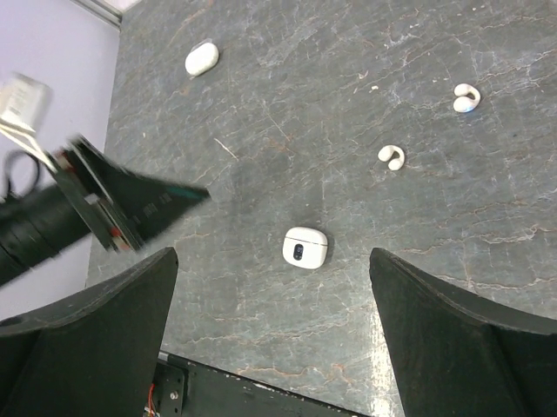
Input: What's the forward offset of the charging case at x=305, y=248 from the fingertips along the tool axis (mm)?
Output: 133
Input: What left-right shift would put the TCP in line with the charging case at x=305, y=248 (mm)? Use signs: + is right.
Output: 34
Input: Which way is the seated earbud at x=463, y=104, left or right of the gripper jaws?
Output: right
